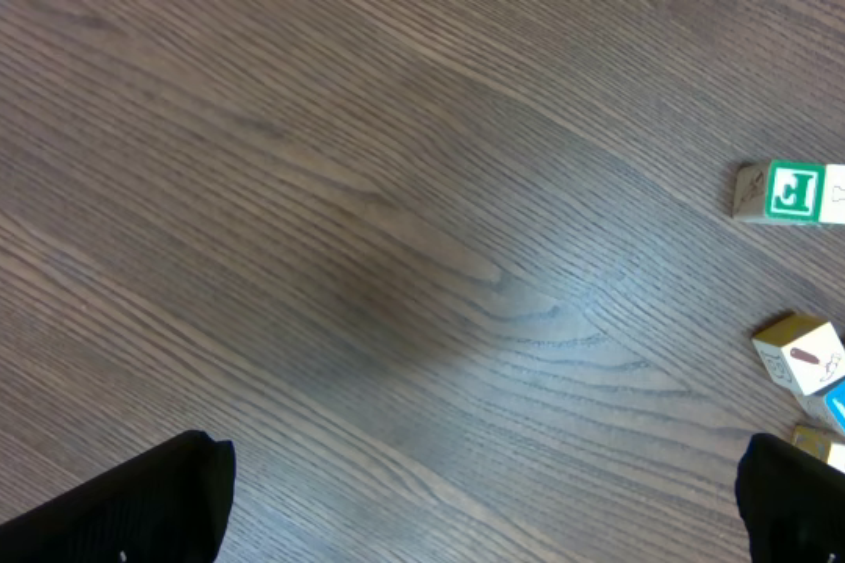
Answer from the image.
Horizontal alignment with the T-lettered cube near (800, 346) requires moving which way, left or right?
Right.
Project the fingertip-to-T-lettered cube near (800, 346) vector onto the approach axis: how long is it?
157 mm.
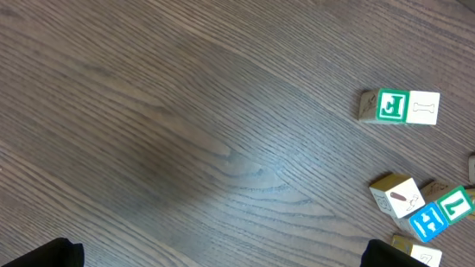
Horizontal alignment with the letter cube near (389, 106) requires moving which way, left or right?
Right.
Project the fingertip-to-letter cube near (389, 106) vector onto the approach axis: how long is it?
187 mm.
